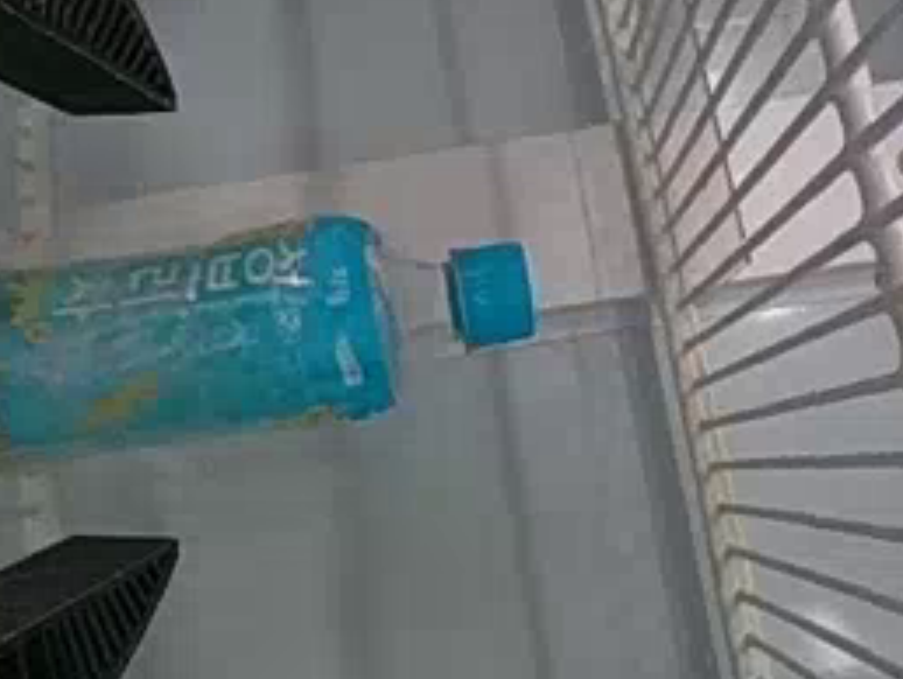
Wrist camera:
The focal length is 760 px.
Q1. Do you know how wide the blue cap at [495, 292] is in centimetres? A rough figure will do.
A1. 3 cm

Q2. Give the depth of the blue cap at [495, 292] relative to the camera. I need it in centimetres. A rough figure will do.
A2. 23 cm

